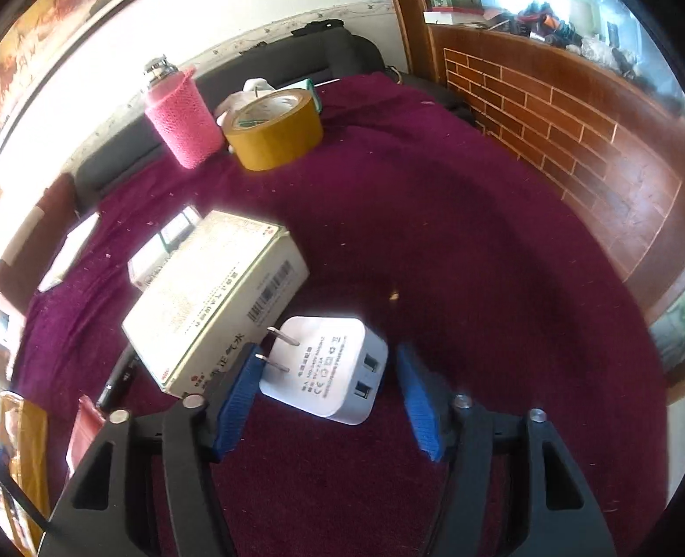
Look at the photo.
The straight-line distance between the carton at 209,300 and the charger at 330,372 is 6.7 centimeters.
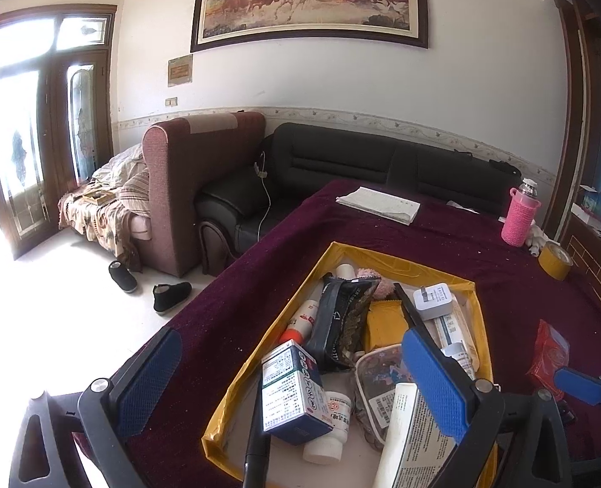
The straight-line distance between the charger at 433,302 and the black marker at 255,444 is 24.9 centimeters.
